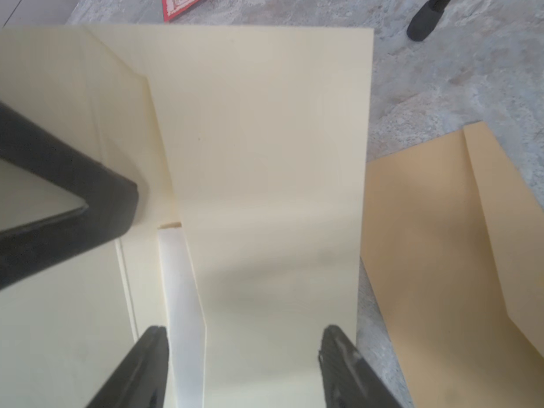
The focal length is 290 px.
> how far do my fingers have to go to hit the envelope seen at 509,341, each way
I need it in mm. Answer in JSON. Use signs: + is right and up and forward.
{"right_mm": 154, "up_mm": -70, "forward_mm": 49}
